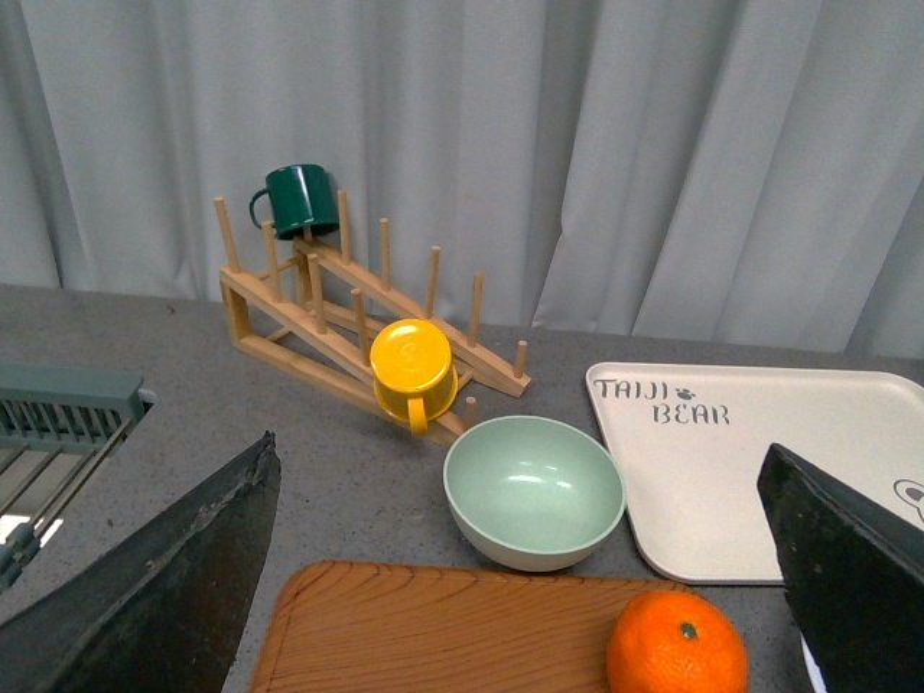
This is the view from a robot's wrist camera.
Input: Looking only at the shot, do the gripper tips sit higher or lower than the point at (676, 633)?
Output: Higher.
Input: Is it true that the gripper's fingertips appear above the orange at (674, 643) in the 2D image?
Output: Yes.
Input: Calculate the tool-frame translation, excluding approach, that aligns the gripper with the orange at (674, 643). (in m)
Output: Right by 0.104 meters / down by 0.220 meters.
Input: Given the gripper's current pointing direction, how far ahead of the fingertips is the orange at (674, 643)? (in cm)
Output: Approx. 10.9 centimeters.
